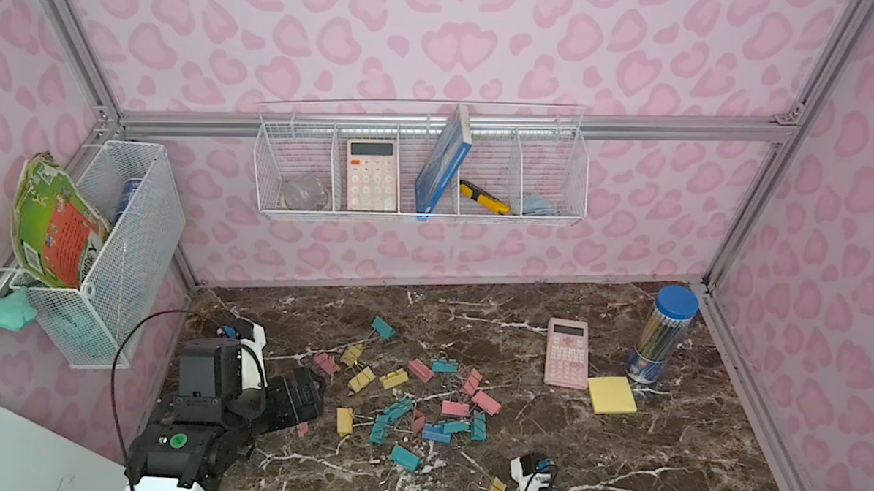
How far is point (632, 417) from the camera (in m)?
1.009
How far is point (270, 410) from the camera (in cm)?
66.4
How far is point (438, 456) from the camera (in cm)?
96.0
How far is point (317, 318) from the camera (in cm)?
117.7
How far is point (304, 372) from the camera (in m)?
0.687
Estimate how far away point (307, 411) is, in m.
0.686
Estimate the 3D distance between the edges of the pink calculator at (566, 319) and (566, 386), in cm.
15.9
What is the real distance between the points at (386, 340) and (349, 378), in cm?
12.6
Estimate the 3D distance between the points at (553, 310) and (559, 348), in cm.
11.8
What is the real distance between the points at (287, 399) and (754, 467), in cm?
80.4
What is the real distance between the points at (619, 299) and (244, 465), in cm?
83.8
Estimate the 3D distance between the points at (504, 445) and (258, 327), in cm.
49.3
